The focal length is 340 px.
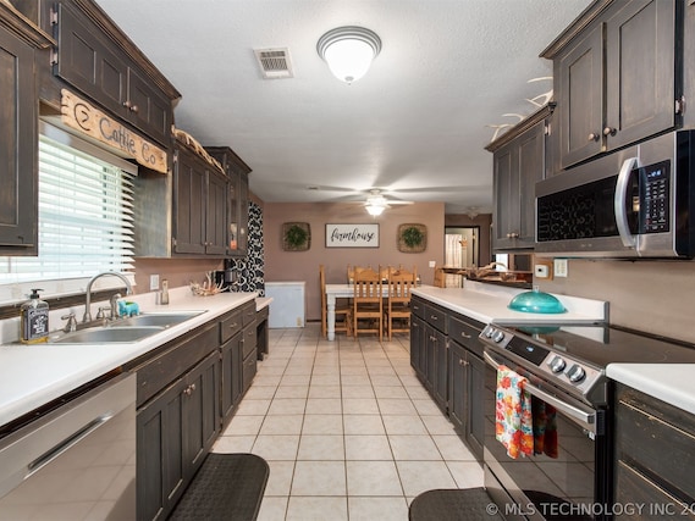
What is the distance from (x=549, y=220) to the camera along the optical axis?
1.80 m

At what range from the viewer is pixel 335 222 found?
6.68 metres

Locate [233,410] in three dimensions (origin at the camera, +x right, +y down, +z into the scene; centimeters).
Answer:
(-89, 116, 259)

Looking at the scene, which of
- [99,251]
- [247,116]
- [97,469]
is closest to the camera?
[97,469]

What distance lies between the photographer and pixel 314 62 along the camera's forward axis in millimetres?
1902

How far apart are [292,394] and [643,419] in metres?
2.57

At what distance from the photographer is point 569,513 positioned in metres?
1.22

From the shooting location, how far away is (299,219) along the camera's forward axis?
21.8 feet

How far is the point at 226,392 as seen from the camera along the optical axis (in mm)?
2399

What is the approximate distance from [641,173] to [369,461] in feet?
6.47

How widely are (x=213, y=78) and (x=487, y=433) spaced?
257cm

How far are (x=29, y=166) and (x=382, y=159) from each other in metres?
3.18

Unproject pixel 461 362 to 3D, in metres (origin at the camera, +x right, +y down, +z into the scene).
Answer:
(0.75, 0.68, 2.31)

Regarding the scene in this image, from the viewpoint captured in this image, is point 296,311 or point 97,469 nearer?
point 97,469

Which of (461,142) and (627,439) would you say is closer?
(627,439)

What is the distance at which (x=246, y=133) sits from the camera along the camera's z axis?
2.95 meters

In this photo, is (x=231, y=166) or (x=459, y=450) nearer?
(x=459, y=450)

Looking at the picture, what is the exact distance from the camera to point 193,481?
6.03 ft

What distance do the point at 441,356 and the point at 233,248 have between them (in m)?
2.36

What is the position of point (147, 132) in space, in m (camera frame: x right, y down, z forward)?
(-1.15, -0.74, 1.90)

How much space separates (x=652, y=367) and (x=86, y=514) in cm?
176

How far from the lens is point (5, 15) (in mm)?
987

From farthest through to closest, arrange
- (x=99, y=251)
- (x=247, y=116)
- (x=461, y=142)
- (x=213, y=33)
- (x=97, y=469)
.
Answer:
1. (x=461, y=142)
2. (x=247, y=116)
3. (x=99, y=251)
4. (x=213, y=33)
5. (x=97, y=469)
